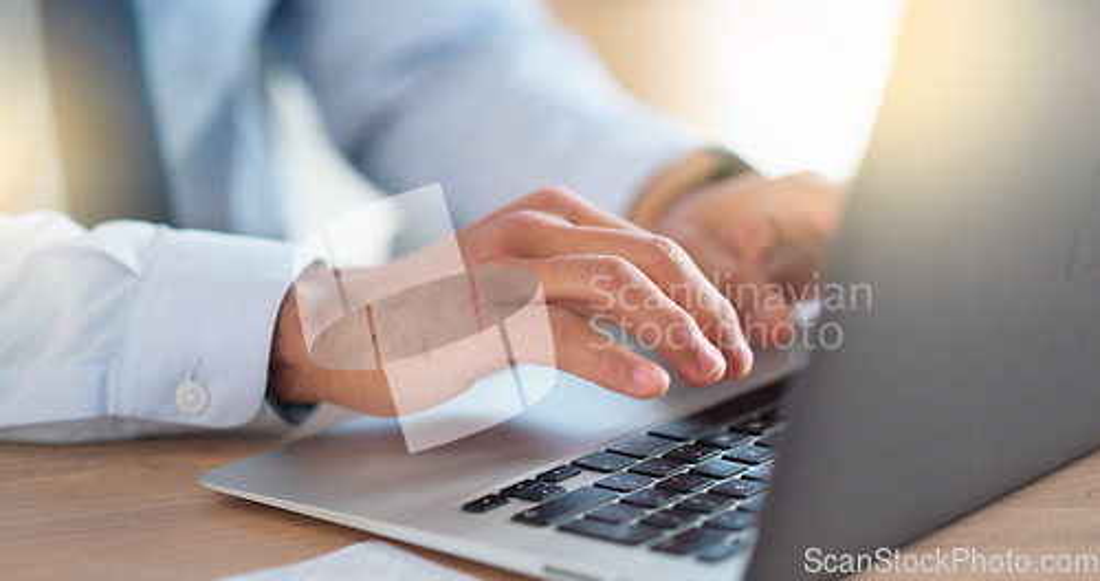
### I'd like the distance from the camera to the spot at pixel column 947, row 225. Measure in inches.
18.8

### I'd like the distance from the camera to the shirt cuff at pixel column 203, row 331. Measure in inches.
26.4

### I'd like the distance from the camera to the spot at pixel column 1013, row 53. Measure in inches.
19.3

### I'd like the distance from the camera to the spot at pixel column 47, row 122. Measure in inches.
37.9

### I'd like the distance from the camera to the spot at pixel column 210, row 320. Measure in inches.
26.4

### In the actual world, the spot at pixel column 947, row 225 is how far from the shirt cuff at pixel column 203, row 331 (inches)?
12.5

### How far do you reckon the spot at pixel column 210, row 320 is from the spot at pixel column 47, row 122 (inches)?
13.7

